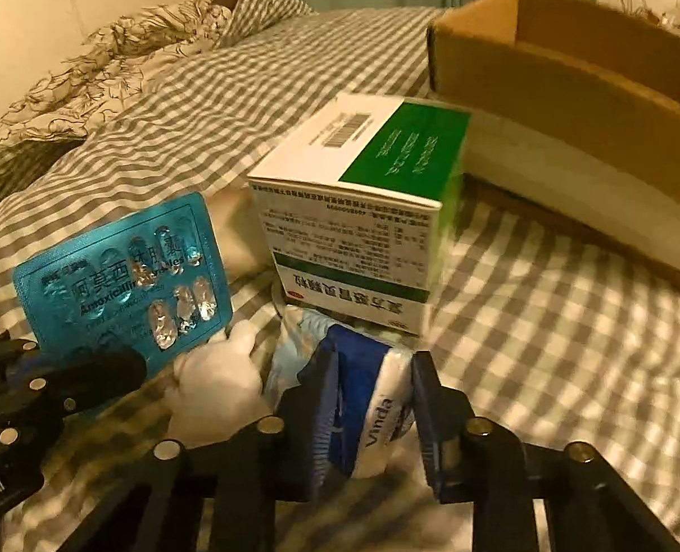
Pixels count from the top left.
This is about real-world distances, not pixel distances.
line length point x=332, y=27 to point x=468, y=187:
43.9 cm
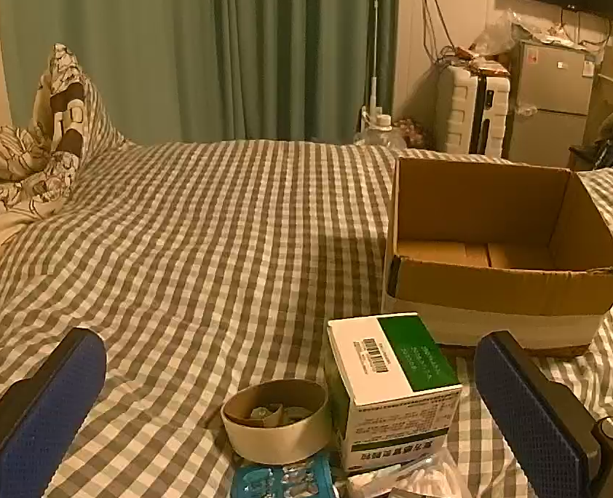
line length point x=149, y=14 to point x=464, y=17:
151.6 cm
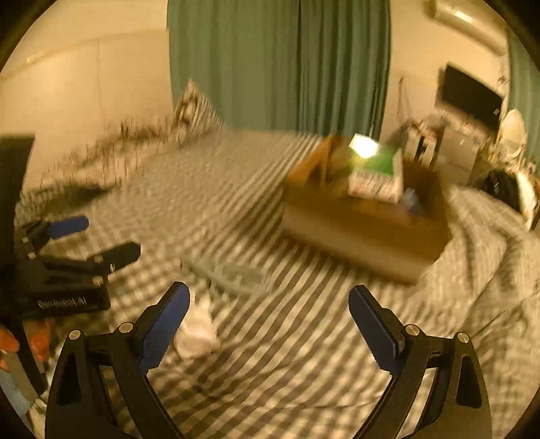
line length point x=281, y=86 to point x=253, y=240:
177.3 cm
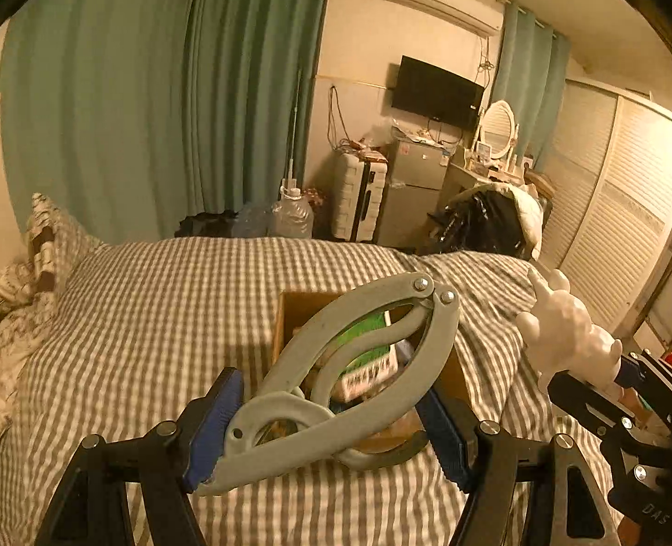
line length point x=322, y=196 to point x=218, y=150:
86.5 cm
